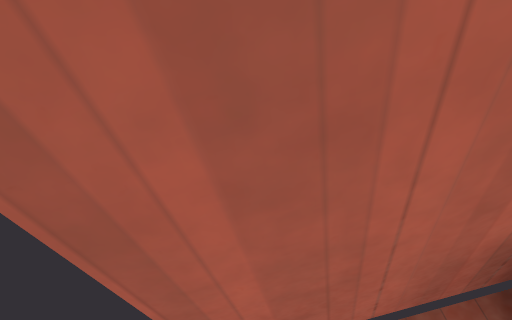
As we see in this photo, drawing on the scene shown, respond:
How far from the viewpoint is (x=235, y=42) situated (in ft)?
1.221

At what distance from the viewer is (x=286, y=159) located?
1.757ft

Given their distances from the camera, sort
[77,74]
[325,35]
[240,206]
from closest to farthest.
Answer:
[77,74]
[325,35]
[240,206]

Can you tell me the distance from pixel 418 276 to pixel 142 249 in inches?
34.87

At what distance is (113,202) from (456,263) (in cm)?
104.6

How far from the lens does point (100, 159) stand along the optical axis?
0.457 metres

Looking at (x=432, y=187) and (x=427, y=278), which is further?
(x=427, y=278)

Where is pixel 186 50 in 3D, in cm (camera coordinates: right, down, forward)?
(-7.4, -11.7, 36.8)

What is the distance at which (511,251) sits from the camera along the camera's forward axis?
110.7cm

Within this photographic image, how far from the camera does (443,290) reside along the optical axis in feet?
4.220

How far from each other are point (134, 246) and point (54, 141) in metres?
0.278

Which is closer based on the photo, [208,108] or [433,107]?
[208,108]

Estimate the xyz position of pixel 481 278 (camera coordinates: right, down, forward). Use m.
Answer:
(0.831, 0.436, 1.271)

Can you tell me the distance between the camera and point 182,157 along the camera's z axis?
1.593 ft

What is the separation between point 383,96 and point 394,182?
9.15 inches

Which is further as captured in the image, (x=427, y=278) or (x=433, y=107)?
(x=427, y=278)

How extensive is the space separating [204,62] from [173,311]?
0.736 m

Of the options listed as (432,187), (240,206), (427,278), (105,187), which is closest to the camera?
(105,187)

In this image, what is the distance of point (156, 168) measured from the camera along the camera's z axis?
1.611 feet

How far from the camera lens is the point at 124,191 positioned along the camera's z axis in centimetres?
51.3

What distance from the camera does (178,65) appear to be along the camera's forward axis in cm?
37.9

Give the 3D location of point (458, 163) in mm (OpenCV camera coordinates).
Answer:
(380, 7, 648)

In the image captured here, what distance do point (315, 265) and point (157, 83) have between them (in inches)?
25.44
